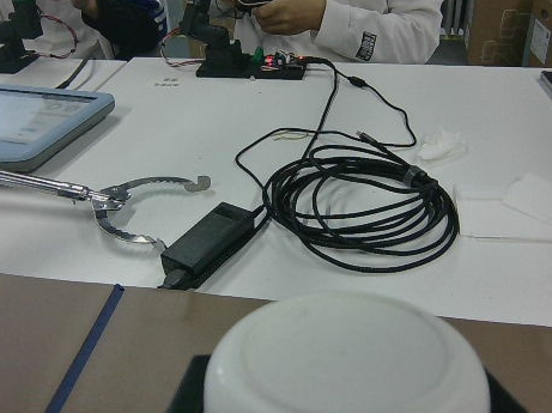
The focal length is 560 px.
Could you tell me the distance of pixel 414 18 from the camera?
1.214 m

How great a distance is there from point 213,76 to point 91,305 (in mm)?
642

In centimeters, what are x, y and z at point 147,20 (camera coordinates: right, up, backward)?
(-31.6, 45.9, -136.6)

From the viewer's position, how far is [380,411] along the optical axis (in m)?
0.102

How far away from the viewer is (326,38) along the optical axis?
1181 millimetres

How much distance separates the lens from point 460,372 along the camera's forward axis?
0.367 feet

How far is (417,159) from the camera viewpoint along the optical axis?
743 mm

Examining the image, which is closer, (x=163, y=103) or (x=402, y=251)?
(x=402, y=251)

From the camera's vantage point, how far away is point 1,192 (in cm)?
73.7

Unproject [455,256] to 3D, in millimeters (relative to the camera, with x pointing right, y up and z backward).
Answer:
(190, -53, -588)

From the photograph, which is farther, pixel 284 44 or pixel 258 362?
pixel 284 44

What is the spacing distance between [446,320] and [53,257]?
42.8 centimetres

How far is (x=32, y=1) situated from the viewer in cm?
103.9

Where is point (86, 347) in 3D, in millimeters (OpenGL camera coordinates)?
(-140, -105, -423)

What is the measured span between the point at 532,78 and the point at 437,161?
0.338 m

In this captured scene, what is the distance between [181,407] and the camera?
127 millimetres

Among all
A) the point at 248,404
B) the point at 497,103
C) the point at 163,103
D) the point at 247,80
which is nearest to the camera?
the point at 248,404

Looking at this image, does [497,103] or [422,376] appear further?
[497,103]

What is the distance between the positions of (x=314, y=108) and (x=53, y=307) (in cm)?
54.7

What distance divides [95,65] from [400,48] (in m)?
0.644

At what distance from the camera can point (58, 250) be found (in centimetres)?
63.5

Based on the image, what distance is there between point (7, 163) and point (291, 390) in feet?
2.391

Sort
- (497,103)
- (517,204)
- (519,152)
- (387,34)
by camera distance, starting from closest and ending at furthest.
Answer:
(517,204) < (519,152) < (497,103) < (387,34)
